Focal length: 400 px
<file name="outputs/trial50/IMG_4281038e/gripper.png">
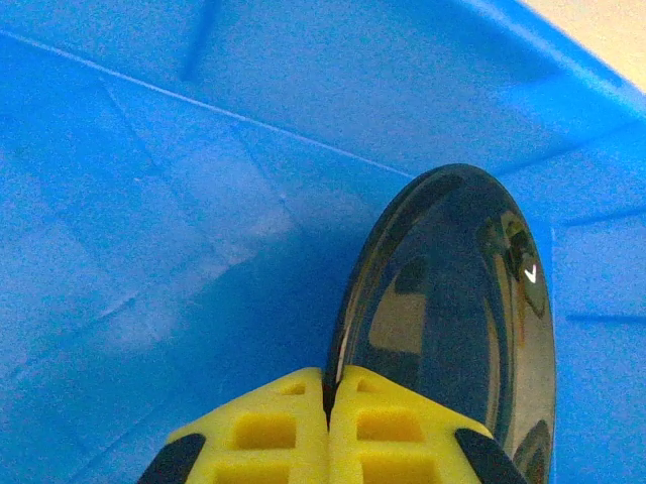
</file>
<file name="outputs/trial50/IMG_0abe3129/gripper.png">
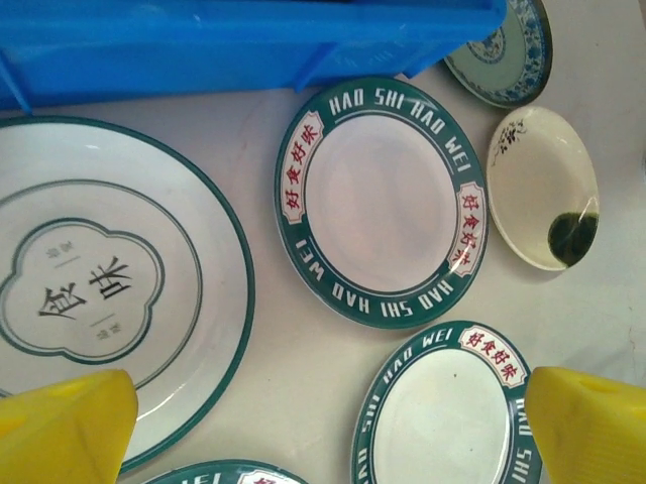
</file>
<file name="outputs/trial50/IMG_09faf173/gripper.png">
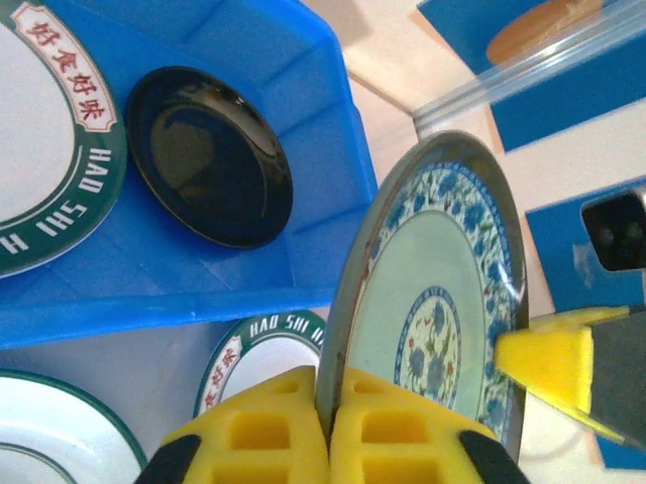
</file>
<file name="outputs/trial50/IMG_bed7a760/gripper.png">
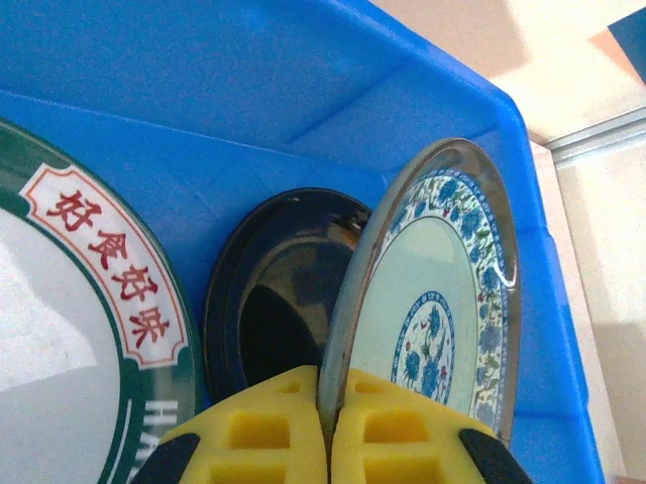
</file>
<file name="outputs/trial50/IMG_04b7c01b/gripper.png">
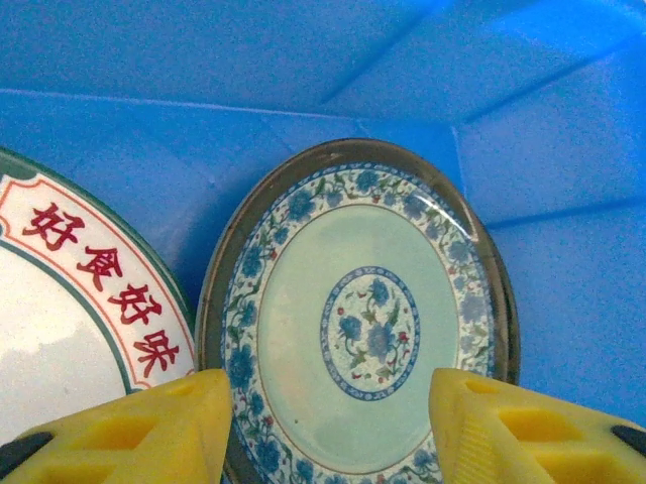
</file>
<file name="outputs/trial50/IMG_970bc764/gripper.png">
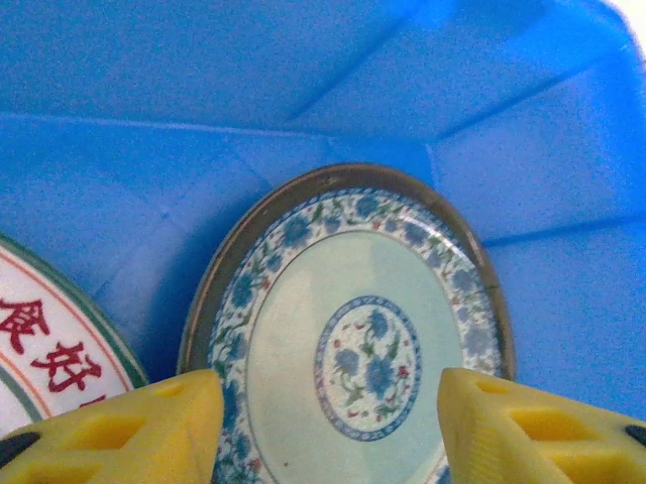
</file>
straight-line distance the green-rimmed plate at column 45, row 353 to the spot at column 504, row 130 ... 18.6 cm.
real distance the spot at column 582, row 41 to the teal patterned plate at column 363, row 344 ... 13.1 cm.
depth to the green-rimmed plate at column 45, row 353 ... 9.5 cm.
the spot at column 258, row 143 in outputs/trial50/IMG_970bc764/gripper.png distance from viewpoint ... 15.1 cm.
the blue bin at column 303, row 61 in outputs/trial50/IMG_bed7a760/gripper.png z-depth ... 14.5 cm.
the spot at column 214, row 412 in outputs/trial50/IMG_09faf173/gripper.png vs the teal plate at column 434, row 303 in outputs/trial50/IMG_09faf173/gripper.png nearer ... The spot at column 214, row 412 in outputs/trial50/IMG_09faf173/gripper.png.
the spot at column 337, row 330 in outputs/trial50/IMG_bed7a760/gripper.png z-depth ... 7.6 cm.
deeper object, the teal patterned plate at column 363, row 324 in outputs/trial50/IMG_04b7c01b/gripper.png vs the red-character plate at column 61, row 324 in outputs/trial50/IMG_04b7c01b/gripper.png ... The teal patterned plate.
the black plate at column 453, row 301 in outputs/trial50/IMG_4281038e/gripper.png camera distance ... 14.8 cm.
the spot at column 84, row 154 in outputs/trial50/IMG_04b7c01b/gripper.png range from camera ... 12.7 cm.
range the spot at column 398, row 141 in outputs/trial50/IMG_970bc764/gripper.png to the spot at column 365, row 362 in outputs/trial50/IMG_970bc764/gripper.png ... 10.6 cm.
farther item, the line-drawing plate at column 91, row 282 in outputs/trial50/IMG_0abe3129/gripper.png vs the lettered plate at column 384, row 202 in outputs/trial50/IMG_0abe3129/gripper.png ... The lettered plate.
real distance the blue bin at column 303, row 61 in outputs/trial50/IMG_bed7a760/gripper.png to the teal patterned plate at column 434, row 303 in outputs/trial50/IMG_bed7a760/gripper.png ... 10.1 cm.
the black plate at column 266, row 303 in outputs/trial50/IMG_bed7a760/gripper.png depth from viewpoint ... 17.7 cm.
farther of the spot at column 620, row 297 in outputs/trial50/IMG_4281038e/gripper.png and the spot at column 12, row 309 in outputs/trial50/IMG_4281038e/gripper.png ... The spot at column 620, row 297 in outputs/trial50/IMG_4281038e/gripper.png.
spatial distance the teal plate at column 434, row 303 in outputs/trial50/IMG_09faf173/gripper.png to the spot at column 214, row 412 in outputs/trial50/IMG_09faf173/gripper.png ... 9.4 cm.
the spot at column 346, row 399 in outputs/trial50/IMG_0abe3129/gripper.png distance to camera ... 27.0 cm.
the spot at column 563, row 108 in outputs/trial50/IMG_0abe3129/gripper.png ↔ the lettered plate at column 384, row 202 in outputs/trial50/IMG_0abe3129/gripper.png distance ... 25.8 cm.
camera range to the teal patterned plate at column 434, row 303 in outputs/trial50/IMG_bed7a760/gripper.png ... 14.7 cm.
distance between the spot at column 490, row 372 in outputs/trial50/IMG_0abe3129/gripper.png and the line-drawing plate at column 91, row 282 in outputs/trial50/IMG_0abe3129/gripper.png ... 30.0 cm.
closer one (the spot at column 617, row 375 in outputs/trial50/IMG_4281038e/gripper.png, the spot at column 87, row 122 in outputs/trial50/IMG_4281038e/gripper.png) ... The spot at column 87, row 122 in outputs/trial50/IMG_4281038e/gripper.png.
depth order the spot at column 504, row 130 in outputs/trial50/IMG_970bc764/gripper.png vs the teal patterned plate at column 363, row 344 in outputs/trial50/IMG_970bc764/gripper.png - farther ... The spot at column 504, row 130 in outputs/trial50/IMG_970bc764/gripper.png.
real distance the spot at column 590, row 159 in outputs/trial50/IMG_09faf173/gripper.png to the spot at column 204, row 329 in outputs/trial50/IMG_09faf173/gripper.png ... 64.5 cm.
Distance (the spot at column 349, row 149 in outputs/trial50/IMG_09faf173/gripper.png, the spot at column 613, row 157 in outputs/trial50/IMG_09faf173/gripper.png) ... 51.1 cm.
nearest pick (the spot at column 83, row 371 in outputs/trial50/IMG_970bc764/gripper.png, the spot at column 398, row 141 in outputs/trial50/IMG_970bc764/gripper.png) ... The spot at column 83, row 371 in outputs/trial50/IMG_970bc764/gripper.png.
